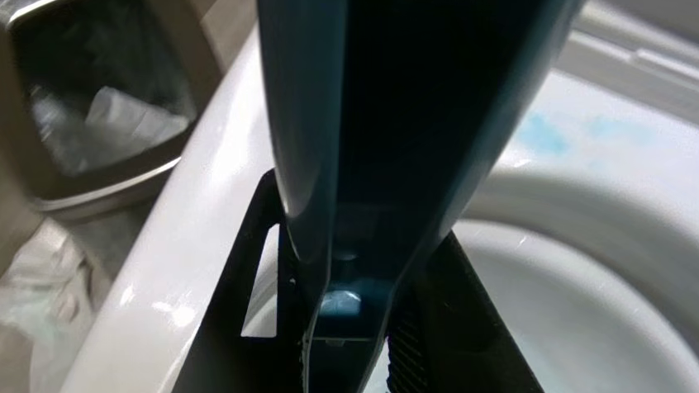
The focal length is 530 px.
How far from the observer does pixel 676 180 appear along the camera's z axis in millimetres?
265

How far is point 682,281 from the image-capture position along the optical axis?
0.923 feet

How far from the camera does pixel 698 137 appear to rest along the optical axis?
0.886ft

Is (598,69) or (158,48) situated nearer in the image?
(598,69)

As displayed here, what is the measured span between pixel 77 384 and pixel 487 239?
0.748ft

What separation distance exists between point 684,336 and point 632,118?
127mm

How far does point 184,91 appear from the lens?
1.481 feet

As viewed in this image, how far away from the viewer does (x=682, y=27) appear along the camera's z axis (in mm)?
234

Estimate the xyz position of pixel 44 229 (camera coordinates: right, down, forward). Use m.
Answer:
(-0.394, 0.042, 0.641)

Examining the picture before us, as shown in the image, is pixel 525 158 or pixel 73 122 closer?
pixel 525 158

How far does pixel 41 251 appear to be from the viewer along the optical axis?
0.614 metres

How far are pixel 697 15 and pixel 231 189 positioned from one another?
0.672ft

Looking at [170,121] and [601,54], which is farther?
[170,121]

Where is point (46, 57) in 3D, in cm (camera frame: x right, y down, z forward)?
(-27.7, -12.8, 45.8)

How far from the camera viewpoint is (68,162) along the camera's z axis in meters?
0.386

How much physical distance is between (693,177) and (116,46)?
0.483 metres

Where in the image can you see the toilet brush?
(418, 76)

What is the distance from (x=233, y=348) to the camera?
3.13 inches
